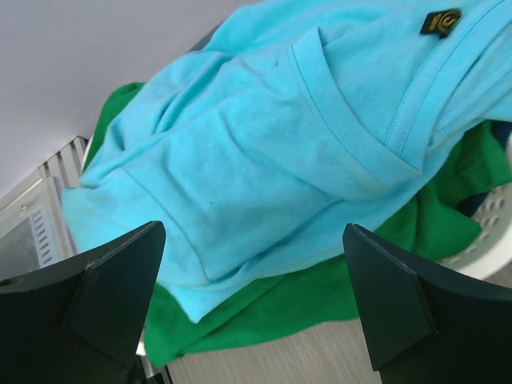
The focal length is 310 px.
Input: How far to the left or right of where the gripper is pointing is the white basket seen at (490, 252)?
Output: The side offset from the fingertips to the white basket seen at (490, 252) works out to 13.4 centimetres right.
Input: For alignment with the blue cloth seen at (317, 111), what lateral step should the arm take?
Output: I need to move sideways to line up with the blue cloth seen at (317, 111), and the move is 3.6 centimetres right.
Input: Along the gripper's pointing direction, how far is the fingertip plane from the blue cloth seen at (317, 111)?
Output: Looking down the gripper's axis, the fingertips are behind the blue cloth seen at (317, 111) by 6.6 centimetres.
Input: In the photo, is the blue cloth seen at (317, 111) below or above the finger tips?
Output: The blue cloth seen at (317, 111) appears above the finger tips in the photo.
